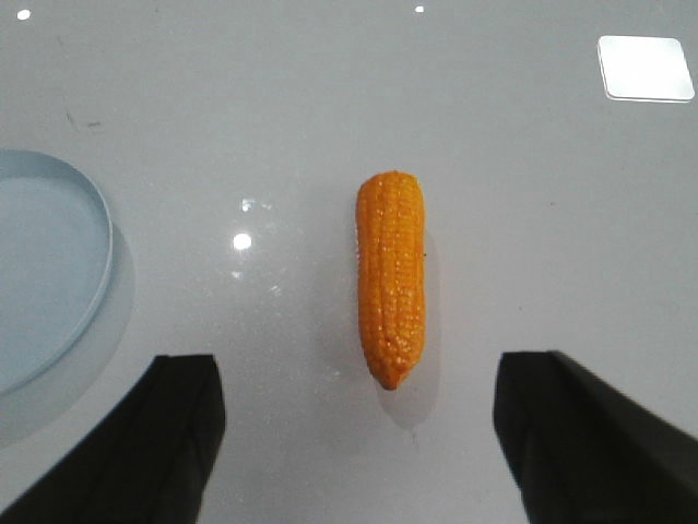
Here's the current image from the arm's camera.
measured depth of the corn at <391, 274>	31 centimetres.
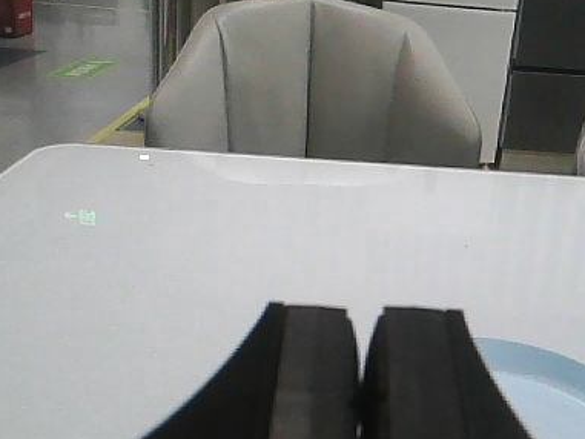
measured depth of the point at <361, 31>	112 centimetres.
